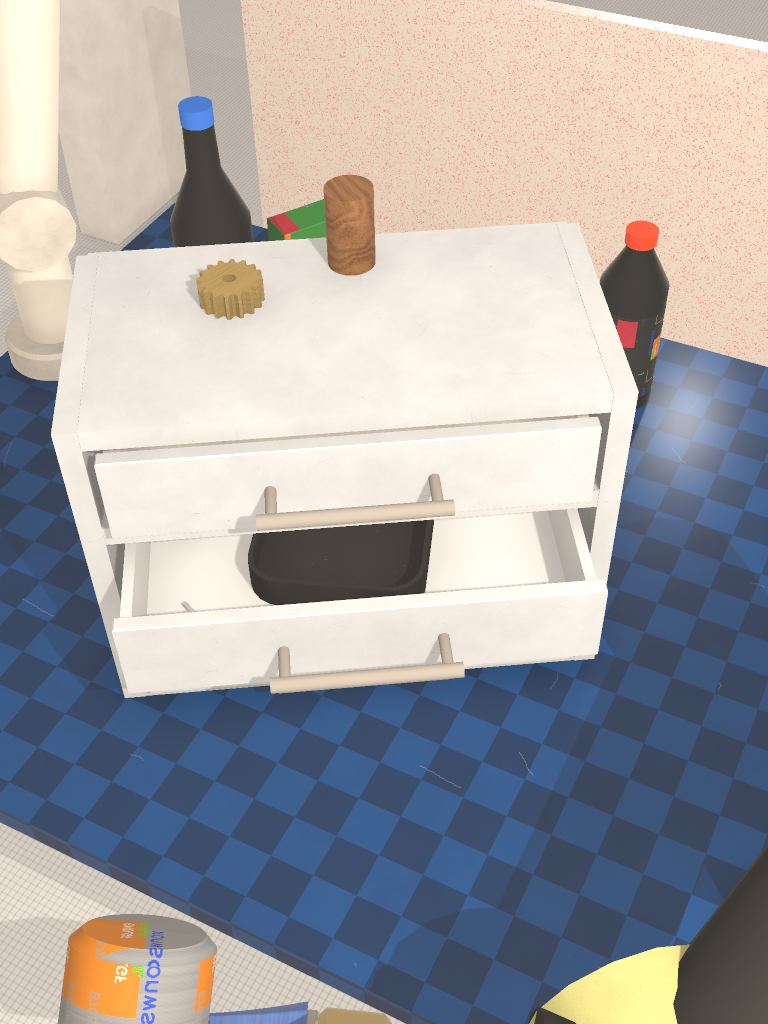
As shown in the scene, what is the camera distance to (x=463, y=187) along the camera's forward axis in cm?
159.1

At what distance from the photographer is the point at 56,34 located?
3.612 feet

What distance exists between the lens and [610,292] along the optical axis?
1.174m

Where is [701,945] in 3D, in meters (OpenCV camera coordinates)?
(0.156, 0.212, 0.613)

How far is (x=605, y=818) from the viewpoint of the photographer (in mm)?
939

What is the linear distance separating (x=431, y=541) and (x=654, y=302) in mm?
357

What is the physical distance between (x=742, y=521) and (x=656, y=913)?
407mm

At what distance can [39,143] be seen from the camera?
45.25 inches

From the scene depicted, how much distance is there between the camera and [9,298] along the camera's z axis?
2.535 meters

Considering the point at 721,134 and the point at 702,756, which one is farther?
the point at 721,134

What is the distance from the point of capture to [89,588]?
1.108 meters

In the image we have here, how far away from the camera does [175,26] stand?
2.595 m

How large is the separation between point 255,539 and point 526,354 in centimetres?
25.3

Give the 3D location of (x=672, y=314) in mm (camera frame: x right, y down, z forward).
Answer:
(363, -248, 1572)

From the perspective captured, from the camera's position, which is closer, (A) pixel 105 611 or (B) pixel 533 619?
(B) pixel 533 619

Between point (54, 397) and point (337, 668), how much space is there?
55.3 centimetres

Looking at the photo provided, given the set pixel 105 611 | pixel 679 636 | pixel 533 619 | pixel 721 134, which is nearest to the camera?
pixel 533 619
